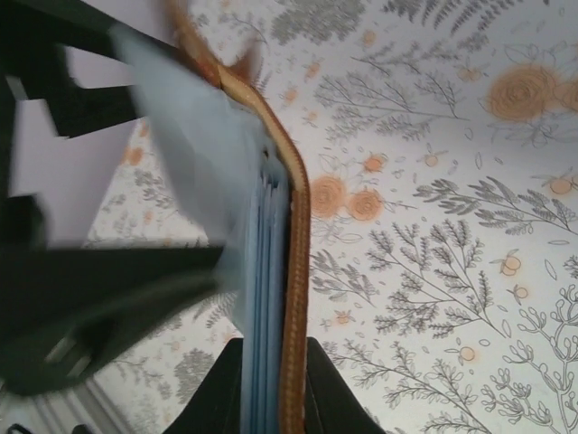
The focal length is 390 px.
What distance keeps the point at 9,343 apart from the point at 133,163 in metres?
0.50

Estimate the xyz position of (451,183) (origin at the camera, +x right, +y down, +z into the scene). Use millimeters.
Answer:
(126, -26, 308)

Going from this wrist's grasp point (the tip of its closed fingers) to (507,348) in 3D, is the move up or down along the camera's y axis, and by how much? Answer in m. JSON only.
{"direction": "down", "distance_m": 0.053}

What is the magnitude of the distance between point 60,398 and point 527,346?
0.55m

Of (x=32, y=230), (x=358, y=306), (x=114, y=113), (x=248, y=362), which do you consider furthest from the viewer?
(x=358, y=306)

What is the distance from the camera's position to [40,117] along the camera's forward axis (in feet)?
1.64

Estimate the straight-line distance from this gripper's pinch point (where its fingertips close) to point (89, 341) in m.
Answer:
0.06

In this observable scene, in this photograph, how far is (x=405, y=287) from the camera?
1.005 ft

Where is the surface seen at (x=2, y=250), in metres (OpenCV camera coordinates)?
(-0.064, 0.008, 0.083)

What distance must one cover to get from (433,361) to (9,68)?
0.30 meters

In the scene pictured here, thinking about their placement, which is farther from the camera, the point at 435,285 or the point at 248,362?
the point at 435,285

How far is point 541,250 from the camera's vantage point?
26.7cm

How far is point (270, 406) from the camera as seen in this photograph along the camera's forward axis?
0.07 metres

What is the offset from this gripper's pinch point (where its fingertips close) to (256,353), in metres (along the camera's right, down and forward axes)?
(-0.003, -0.010, -0.024)

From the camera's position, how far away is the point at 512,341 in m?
0.26

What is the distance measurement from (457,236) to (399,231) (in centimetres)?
4.4

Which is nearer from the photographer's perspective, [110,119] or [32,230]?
[32,230]

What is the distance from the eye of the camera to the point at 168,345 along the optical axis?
1.387 feet

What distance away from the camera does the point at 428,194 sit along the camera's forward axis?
31.6 cm

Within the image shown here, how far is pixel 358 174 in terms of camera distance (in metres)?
0.35

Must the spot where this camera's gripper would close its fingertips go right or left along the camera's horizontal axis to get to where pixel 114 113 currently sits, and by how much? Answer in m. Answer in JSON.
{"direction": "left", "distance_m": 0.078}

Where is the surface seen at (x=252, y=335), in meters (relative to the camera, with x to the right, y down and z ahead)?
(-0.007, 0.022, 0.071)

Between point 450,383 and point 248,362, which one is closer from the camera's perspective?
point 248,362

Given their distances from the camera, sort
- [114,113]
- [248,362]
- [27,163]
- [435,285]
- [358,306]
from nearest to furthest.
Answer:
1. [248,362]
2. [114,113]
3. [435,285]
4. [358,306]
5. [27,163]

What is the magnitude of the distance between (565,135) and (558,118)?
0.01 metres

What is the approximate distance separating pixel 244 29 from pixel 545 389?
1.553 ft

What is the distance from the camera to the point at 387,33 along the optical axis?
1.229 ft
